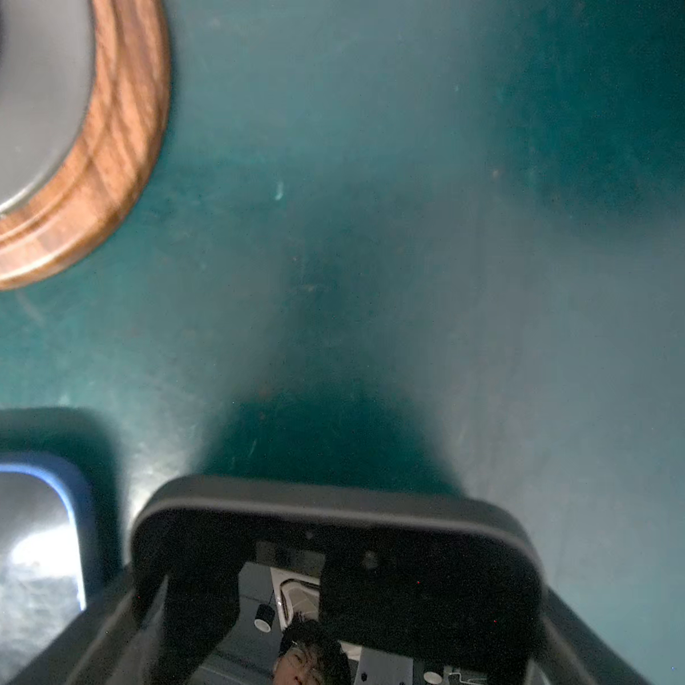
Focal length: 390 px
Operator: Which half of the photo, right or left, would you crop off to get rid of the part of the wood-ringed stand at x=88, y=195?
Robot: left
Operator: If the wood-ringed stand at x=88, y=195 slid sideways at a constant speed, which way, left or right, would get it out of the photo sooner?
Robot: left
